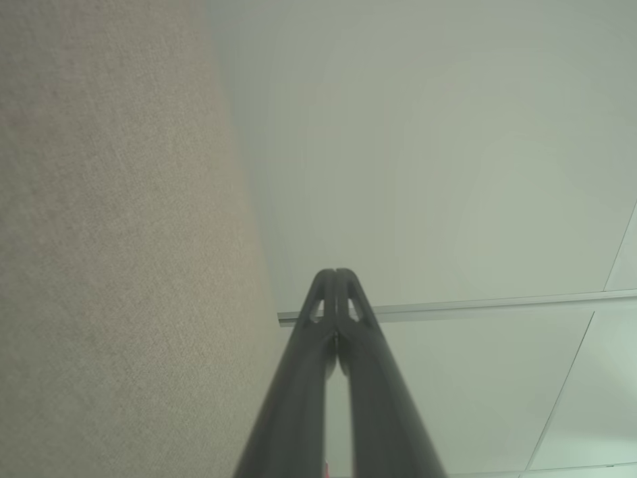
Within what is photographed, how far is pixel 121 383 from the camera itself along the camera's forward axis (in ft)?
0.668

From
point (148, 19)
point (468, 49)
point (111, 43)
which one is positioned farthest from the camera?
point (468, 49)

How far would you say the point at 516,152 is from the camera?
2.446 feet

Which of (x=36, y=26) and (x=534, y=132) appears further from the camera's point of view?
(x=534, y=132)

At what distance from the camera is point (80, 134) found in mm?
189

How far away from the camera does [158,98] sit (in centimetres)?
26.7

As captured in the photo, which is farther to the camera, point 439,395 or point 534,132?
point 439,395

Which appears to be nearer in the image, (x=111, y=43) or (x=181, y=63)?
(x=111, y=43)

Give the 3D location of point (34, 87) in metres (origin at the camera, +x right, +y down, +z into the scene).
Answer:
(-0.136, -0.072, 0.164)

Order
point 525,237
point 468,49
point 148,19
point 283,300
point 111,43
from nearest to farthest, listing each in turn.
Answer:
point 111,43, point 148,19, point 468,49, point 525,237, point 283,300

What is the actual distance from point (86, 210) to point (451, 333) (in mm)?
1009

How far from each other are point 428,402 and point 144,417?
115.9cm

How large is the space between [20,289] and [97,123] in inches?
4.08

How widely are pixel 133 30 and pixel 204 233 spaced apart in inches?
6.47

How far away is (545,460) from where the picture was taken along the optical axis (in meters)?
1.111

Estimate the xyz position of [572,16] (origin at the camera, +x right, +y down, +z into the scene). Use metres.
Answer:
(0.499, -0.440, 0.611)

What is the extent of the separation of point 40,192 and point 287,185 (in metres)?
0.687

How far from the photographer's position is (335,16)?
64.0 cm

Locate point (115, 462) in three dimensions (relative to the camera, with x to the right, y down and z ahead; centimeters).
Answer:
(-12.3, 13.4, 19.5)

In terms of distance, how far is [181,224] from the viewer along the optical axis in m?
0.282

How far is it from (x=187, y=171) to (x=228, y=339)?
0.174 m

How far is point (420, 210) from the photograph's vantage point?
33.14 inches

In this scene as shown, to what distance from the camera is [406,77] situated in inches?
27.90
